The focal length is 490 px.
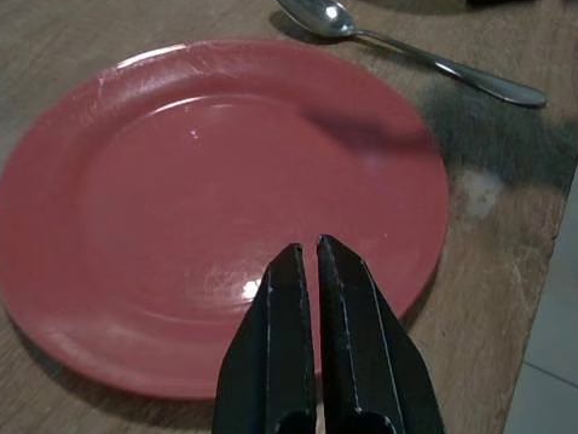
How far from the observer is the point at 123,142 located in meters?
0.25

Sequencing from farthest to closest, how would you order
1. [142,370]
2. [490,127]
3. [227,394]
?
1. [490,127]
2. [142,370]
3. [227,394]

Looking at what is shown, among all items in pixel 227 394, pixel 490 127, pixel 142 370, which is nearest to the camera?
pixel 227 394

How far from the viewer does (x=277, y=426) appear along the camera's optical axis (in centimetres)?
6.2

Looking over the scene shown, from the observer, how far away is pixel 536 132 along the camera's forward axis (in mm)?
259

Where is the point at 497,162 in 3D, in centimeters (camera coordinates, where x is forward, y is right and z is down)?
(24.6, 10.3, -2.7)

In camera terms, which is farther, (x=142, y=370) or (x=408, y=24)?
(x=408, y=24)

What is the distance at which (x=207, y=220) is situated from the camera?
0.22 m

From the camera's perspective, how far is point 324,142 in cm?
24.9

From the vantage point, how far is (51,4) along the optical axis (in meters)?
0.36

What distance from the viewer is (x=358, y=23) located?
329 millimetres

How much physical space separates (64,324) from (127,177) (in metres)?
0.08

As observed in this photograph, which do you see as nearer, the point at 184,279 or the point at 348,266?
the point at 348,266

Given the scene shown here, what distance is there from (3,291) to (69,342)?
0.119ft

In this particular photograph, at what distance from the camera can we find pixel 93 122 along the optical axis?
0.25 metres

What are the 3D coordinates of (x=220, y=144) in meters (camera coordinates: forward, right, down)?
(0.250, -0.035, -0.037)

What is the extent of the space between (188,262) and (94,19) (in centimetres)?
23.1

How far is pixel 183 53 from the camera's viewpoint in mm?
274

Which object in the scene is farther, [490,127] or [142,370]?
[490,127]

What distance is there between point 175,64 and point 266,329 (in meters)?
0.23

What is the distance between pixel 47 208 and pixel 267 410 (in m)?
0.19

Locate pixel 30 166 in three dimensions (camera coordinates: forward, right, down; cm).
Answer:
(22.6, -12.2, -2.4)
